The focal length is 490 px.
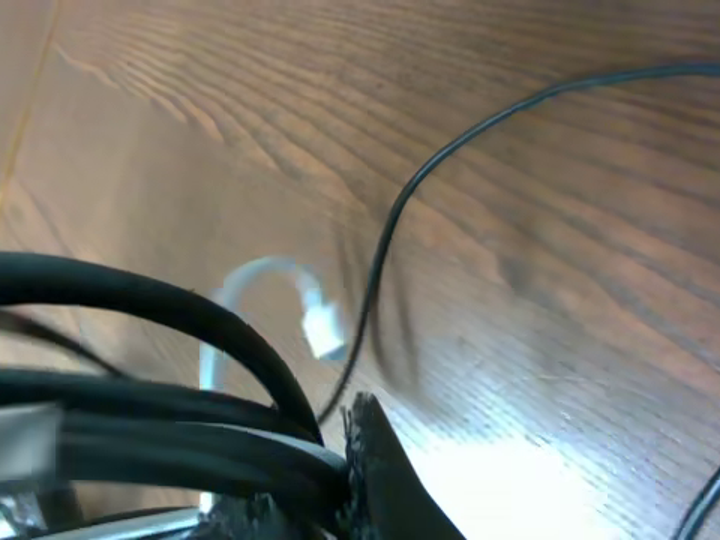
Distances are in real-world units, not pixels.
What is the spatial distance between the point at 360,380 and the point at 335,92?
177 mm

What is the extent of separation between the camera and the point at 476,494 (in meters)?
0.223

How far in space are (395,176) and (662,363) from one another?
0.492 ft

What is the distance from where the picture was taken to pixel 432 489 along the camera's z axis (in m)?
0.235

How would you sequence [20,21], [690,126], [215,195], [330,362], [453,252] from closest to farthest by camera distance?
[690,126] < [453,252] < [330,362] < [215,195] < [20,21]

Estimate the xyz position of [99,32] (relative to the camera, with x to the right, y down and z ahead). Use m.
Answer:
(-0.311, -0.285, 0.551)

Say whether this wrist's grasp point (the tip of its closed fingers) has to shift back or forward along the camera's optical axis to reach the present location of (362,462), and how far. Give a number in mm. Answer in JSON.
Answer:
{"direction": "back", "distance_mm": 28}

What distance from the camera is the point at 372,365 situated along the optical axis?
26.4 centimetres

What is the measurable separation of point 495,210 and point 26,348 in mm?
599

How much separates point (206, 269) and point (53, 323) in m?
0.290

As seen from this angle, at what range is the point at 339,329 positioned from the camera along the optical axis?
0.919 feet

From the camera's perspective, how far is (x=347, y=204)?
28.8 centimetres

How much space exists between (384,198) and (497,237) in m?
0.069

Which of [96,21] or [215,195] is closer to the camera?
[215,195]

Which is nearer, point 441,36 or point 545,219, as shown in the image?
point 545,219

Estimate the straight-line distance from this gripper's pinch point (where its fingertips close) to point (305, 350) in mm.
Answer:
202

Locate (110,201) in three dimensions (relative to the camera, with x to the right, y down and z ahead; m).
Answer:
(-0.257, -0.070, 0.477)

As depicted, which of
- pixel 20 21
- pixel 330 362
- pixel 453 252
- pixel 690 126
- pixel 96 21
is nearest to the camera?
pixel 690 126

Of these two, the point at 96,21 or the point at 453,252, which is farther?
the point at 96,21

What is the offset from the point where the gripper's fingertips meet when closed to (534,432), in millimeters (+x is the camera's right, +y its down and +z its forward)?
(82, 34, 117)

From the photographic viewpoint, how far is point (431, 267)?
0.820ft

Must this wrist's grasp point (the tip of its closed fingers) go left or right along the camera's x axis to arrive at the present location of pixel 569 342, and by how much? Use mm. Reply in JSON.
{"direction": "right", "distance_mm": 94}

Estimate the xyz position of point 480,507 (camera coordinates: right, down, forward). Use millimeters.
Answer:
(53, 106, 221)

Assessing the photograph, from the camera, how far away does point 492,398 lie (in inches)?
8.81

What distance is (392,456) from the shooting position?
6.9 centimetres

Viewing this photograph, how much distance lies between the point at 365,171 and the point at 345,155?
0.065 ft

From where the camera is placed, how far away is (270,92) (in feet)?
1.125
